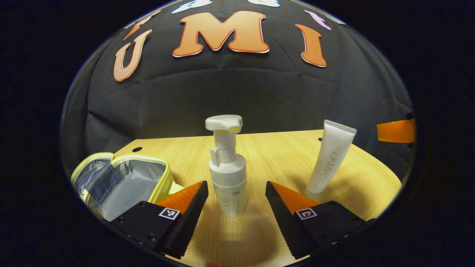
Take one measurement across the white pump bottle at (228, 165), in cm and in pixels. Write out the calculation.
Real span ≈ 4.0 cm
Opposite edges: (209, 167), (246, 164)
Span in pixels = √((246 - 209)² + (167 - 164)²) = 37 px
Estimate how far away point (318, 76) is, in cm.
41.5
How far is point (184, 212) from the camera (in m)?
0.072
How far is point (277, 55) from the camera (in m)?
0.358
